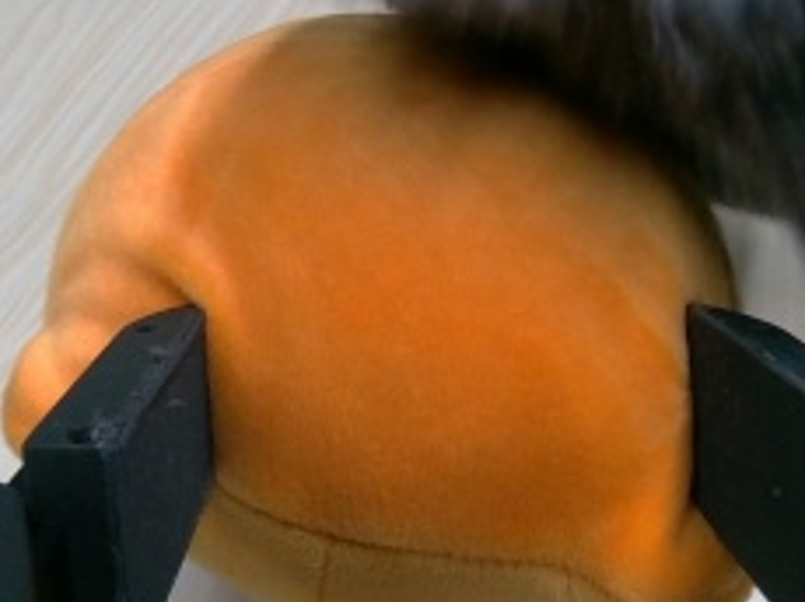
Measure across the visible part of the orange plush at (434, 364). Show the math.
Actual span ≈ 9.1 cm
Edge pixels: (99, 166), (705, 524)
Span in pixels = √((705 − 99)² + (524 − 166)²) = 704 px
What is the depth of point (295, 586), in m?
0.096
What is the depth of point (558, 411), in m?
0.087
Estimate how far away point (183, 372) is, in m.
0.084
